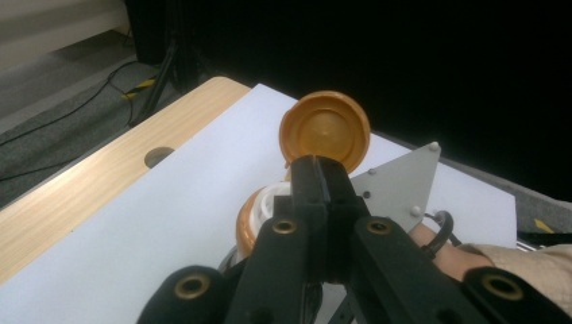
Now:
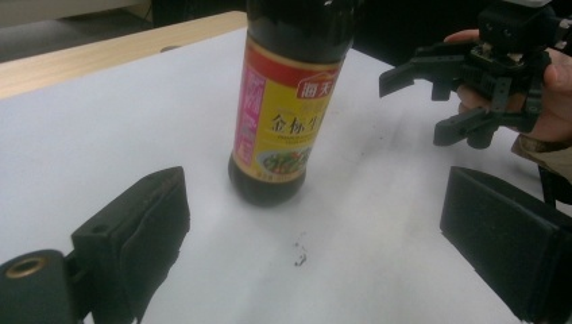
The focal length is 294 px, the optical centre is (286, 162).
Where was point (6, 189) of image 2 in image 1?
out of view
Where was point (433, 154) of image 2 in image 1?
hidden
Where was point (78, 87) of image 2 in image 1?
[71, 245]
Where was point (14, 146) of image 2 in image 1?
out of view
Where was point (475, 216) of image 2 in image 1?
on the gripper
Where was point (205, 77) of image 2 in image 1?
[191, 200]
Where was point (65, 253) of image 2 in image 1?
out of view
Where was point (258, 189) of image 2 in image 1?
out of view
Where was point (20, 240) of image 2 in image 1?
out of view
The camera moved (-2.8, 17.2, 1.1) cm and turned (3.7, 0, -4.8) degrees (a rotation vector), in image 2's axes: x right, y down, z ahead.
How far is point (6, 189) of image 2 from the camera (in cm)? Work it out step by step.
In image 1: out of view, so can't triangulate
Estimated depth ≈ 21.0 cm
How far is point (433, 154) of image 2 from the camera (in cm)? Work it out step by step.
In image 1: hidden, so can't triangulate
Estimated depth ≈ 35.6 cm
